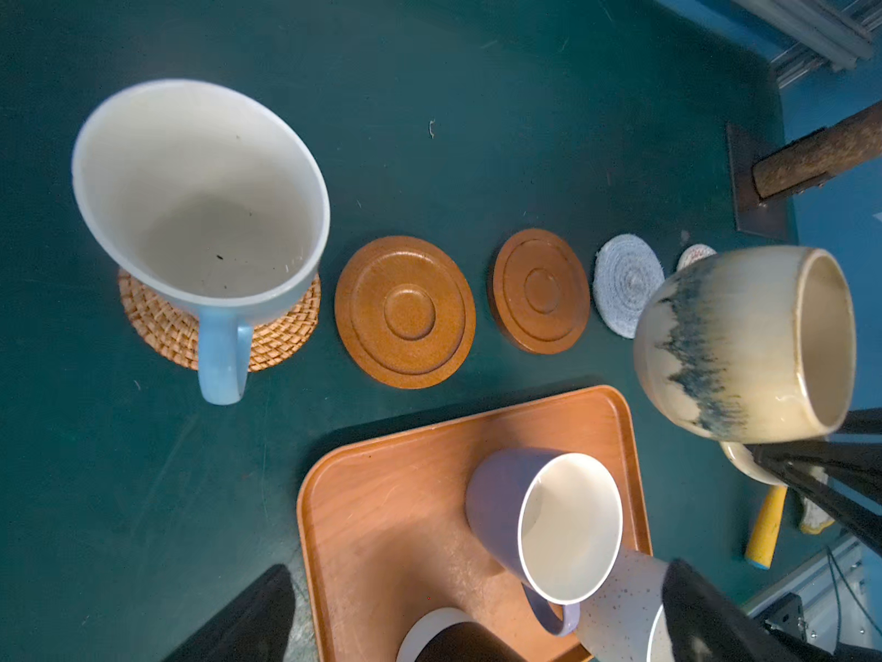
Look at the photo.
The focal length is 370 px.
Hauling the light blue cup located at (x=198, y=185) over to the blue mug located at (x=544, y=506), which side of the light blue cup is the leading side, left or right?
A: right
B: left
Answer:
A
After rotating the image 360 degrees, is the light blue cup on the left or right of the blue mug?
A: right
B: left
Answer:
B
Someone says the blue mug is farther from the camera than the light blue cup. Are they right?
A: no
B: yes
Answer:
B
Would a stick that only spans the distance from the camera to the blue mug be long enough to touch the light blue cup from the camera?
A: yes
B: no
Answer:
A
